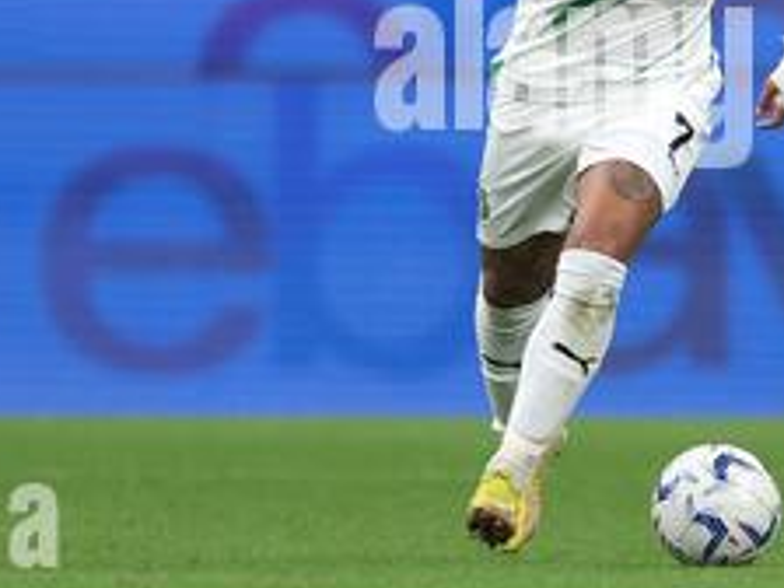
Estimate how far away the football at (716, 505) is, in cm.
1122.7
